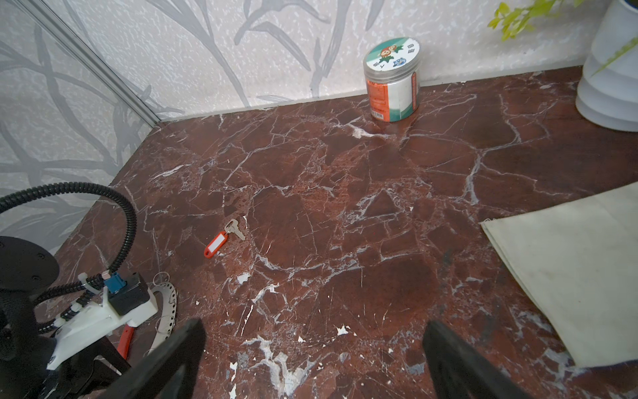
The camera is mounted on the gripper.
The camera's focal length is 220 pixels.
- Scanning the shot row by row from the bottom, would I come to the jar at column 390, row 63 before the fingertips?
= no
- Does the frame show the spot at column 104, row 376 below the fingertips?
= yes
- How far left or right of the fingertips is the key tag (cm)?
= left: 15.4
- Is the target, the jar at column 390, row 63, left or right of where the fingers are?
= right
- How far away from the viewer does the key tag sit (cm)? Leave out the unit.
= 37.4
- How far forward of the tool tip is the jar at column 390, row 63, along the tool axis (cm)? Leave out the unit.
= 31.1
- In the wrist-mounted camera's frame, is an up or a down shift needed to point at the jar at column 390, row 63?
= up
